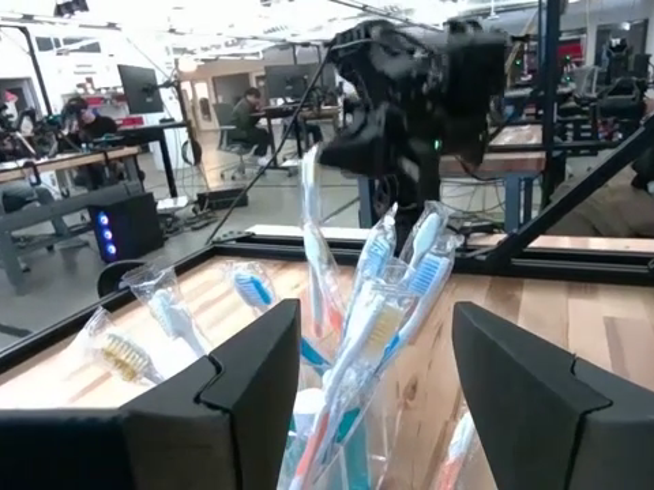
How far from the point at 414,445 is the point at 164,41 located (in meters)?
5.14

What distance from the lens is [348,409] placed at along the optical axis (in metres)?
0.24

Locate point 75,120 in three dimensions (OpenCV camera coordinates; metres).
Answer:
(-1.924, -0.955, 3.438)

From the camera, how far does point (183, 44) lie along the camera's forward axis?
15.379 feet

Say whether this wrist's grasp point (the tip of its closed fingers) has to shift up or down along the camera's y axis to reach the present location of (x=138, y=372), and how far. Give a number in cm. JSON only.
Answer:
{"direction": "down", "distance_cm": 4.9}

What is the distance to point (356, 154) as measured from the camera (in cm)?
44.6

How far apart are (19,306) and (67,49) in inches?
102.40

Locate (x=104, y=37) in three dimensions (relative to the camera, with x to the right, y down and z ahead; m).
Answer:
(-2.166, -2.022, 4.358)

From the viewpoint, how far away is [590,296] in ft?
1.78

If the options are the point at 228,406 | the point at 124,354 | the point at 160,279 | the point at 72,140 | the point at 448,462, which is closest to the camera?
the point at 228,406

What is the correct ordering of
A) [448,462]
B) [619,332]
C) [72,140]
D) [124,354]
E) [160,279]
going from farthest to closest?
[72,140] → [619,332] → [448,462] → [160,279] → [124,354]

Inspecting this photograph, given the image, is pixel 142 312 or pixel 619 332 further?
pixel 142 312

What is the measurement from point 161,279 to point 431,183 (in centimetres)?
26.4

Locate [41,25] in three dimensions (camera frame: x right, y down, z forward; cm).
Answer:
(-259.7, -200.4, 409.3)

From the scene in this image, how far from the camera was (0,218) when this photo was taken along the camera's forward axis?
3.27 m

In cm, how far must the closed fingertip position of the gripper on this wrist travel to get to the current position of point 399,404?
32.2

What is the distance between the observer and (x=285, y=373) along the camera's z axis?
7.4 centimetres

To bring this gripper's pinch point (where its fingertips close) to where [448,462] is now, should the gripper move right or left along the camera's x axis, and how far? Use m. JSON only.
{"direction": "right", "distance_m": 0.079}

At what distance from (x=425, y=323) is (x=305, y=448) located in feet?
1.06

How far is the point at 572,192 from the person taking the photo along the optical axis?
53.8 cm

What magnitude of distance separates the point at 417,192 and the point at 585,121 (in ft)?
6.48

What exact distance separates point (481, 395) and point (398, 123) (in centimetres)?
37.6

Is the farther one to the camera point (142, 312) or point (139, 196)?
point (139, 196)

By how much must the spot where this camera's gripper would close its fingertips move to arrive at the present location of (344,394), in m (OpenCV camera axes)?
(-0.005, 0.062, 0.131)

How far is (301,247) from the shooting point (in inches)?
32.32

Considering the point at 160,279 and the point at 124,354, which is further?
the point at 160,279

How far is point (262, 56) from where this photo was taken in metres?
4.99
